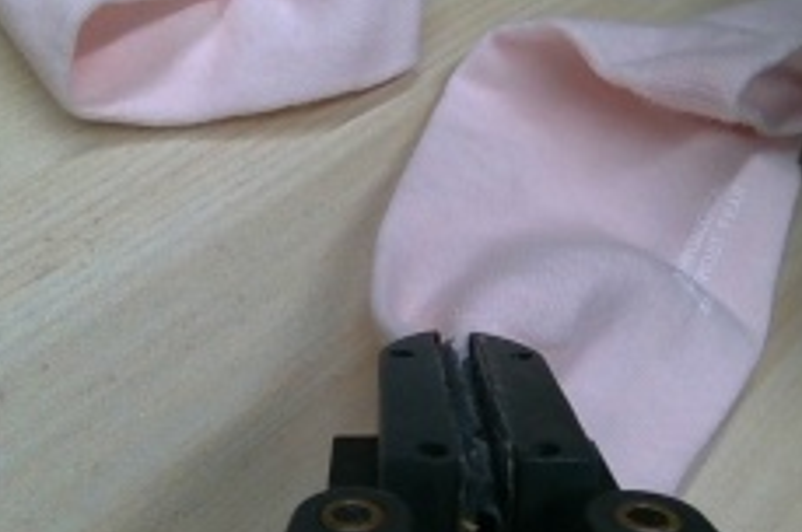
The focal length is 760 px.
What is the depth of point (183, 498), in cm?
12.1
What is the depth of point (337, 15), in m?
0.150
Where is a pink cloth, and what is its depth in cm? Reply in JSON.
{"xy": [583, 236], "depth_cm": 14.6}
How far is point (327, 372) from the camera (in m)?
0.135
